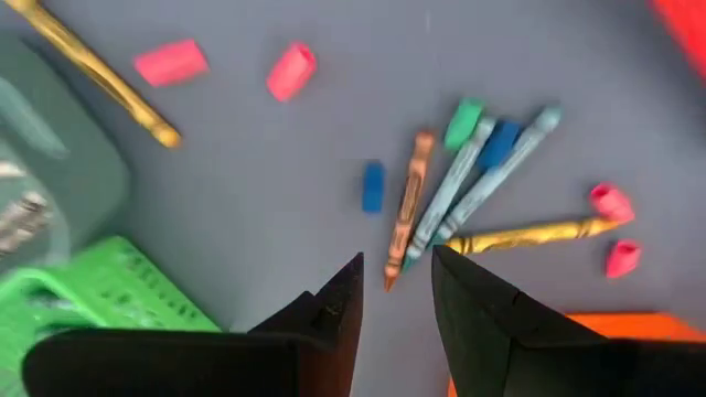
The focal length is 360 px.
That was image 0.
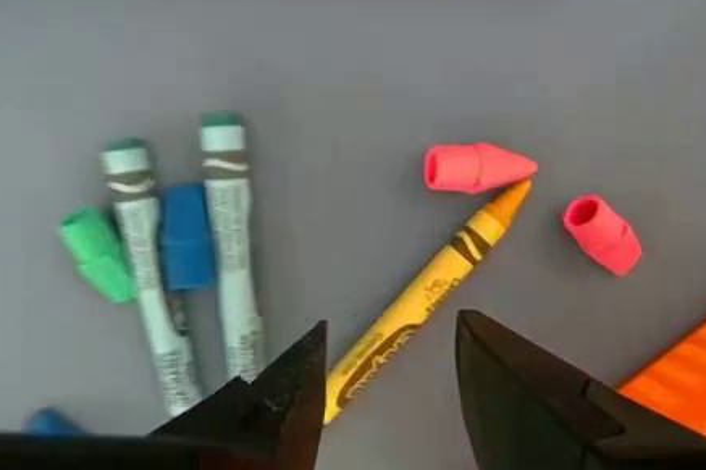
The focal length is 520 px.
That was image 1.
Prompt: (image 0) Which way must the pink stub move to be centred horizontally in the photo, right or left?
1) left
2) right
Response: 2) right

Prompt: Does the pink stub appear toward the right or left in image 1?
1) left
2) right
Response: 2) right

